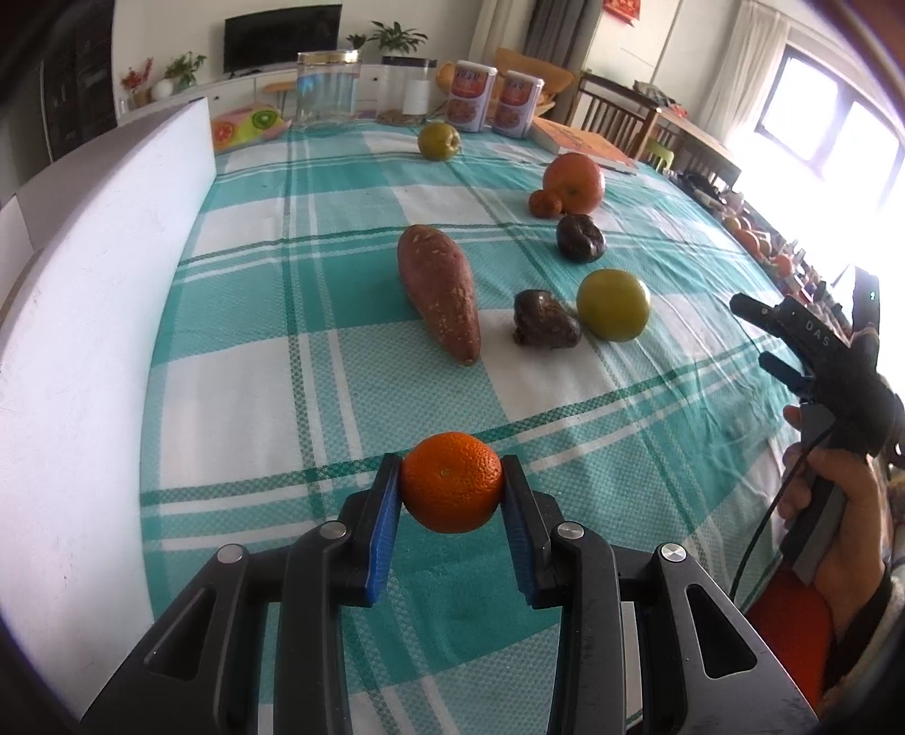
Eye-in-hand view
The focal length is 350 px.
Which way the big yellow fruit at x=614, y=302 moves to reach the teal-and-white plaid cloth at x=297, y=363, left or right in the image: left.
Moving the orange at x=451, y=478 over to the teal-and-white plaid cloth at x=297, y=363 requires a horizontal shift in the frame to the left.
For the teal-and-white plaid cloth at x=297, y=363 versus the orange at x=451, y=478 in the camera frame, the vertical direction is up.
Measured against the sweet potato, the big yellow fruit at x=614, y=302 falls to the right in the image.
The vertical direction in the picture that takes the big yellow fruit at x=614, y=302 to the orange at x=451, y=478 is down.
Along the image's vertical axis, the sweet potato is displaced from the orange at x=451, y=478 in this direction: up.
